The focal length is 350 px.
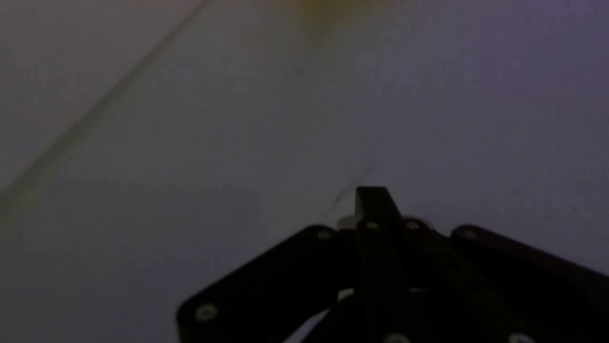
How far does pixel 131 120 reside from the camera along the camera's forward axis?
0.238 m

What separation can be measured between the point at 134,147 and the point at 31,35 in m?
0.083

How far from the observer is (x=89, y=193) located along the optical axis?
204 mm

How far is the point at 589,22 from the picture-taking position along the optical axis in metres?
0.221

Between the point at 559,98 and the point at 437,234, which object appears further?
the point at 559,98

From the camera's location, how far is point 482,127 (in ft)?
0.712

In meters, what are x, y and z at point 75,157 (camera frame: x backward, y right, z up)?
(-0.203, -0.134, 0.009)

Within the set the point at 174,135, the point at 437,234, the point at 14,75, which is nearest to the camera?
the point at 437,234

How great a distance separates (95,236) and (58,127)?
0.066m

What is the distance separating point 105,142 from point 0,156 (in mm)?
54

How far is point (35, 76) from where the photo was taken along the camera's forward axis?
0.198 meters

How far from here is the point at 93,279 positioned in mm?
199

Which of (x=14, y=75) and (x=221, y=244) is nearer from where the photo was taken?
(x=14, y=75)

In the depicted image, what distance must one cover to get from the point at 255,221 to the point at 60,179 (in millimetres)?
129

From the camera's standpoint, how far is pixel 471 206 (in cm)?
19.9

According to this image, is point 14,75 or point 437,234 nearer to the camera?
point 437,234

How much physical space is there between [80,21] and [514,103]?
28.3 centimetres

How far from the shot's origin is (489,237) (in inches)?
4.62

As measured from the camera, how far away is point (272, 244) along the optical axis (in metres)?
0.256

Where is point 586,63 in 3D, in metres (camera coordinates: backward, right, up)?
(-0.209, 0.167, 0.066)

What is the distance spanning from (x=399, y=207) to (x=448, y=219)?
29mm

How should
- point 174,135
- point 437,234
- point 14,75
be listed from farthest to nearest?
1. point 174,135
2. point 14,75
3. point 437,234

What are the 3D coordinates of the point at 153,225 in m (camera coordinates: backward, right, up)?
(-0.229, -0.100, -0.034)
